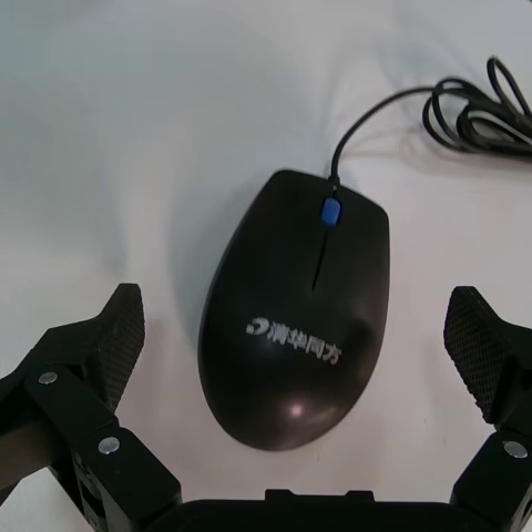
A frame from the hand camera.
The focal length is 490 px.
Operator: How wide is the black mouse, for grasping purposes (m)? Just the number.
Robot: 0.064
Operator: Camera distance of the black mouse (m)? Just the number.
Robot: 0.164
